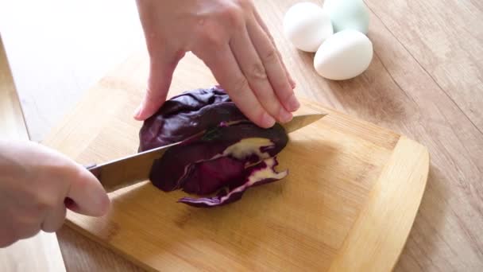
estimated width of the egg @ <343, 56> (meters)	0.04
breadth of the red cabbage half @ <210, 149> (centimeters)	12
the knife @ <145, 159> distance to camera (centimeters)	52
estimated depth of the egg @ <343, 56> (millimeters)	591
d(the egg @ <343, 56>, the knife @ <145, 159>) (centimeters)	20
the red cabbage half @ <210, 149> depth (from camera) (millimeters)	527
